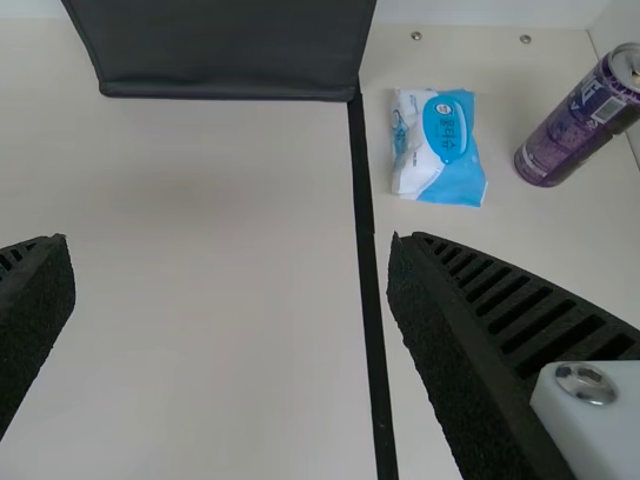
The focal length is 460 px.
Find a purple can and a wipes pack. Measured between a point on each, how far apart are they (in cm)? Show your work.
Purple can: pixel (581, 117), depth ≈ 40.4 cm
Wipes pack: pixel (439, 147), depth ≈ 45.3 cm
Gap in the image plane ≈ 11.0 cm
Depth gap = 45.3 − 40.4 = 4.9 cm
Straight-line distance = √(gap in the image plane² + depth gap²) = √(11.0² + 4.9²) = 12.0 cm
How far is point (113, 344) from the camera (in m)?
0.423
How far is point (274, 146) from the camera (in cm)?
51.6
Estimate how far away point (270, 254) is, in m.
0.462
